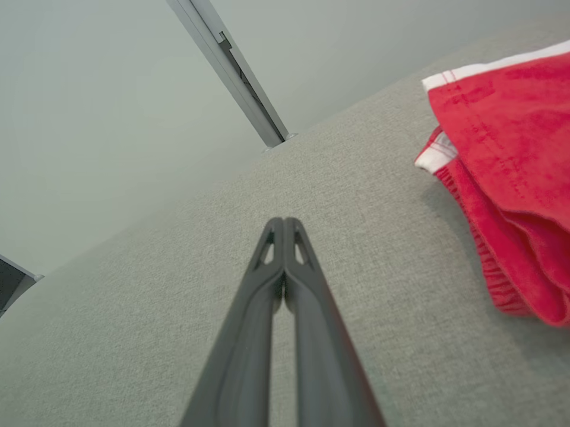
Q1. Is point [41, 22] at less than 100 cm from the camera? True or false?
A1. true

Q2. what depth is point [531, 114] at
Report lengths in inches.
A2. approximately 5.2 in

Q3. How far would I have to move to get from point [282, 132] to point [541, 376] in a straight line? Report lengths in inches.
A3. approximately 25.6 in

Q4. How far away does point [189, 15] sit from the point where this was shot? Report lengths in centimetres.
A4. approximately 54.9 cm

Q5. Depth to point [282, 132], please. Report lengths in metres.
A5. approximately 0.701 m

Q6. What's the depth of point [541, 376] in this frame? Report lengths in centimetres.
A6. approximately 11.6 cm

